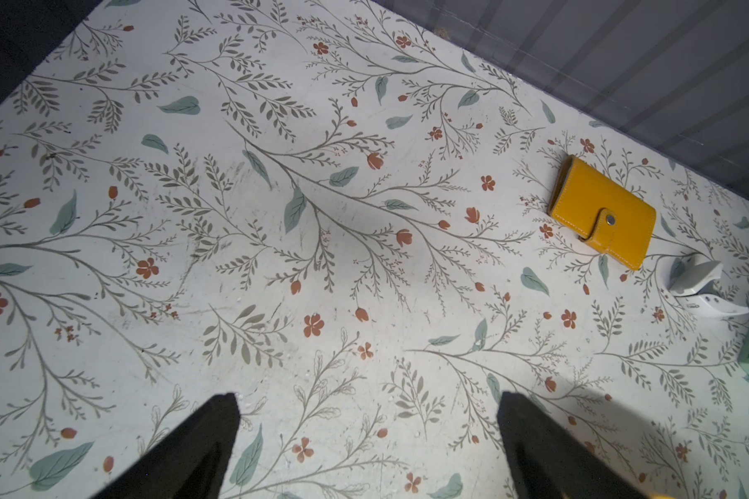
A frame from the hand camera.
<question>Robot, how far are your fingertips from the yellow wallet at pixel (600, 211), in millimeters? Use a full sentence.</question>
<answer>Measured from the fingertips, the yellow wallet at pixel (600, 211) is 309 millimetres away.</answer>
